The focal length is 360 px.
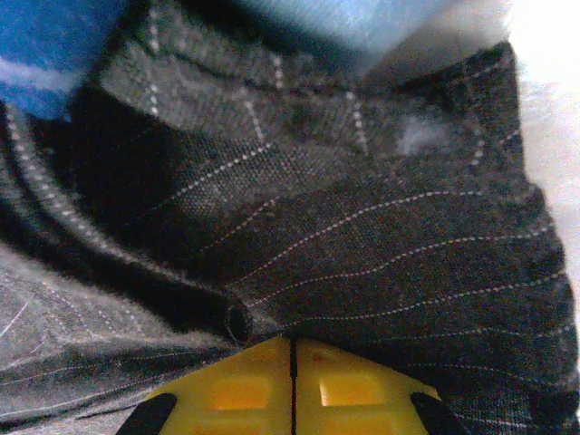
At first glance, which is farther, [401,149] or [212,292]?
[212,292]

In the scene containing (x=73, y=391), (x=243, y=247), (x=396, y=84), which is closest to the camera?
(x=396, y=84)

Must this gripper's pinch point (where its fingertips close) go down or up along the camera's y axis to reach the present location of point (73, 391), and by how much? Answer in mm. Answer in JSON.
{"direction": "down", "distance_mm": 24}

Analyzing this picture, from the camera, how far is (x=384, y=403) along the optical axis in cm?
6.2

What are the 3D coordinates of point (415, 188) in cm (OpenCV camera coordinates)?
(2.3, -0.6, 6.6)

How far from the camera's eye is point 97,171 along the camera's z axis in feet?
0.238

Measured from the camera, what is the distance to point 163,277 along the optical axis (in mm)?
85

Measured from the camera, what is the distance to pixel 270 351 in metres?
0.081

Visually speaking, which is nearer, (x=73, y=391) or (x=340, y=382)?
(x=340, y=382)

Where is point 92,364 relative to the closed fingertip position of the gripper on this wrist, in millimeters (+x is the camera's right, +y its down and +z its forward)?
(-67, 13, 25)

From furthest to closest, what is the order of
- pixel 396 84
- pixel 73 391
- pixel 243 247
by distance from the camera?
pixel 73 391
pixel 243 247
pixel 396 84

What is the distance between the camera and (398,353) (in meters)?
0.085

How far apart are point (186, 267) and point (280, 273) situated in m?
0.023

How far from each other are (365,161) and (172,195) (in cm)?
3.9

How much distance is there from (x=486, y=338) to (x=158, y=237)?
7.6cm

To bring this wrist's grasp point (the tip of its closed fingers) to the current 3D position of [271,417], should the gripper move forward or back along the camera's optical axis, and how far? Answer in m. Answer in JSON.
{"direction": "back", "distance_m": 0.036}

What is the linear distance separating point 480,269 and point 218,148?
5.7 cm

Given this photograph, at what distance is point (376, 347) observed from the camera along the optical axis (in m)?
0.085

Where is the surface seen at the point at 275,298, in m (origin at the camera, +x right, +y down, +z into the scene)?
(-0.004, 0.018, 0.085)

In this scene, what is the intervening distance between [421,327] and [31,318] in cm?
11.0

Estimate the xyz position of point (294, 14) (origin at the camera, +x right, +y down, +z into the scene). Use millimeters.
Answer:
(1, -31, 52)

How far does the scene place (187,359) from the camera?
4.22 inches

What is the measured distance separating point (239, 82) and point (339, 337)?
0.061 metres

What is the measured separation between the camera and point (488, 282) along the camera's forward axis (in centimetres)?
7.1

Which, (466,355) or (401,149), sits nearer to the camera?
(401,149)

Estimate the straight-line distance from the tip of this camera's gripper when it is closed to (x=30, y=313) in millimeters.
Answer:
78

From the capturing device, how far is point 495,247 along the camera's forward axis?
0.069 meters
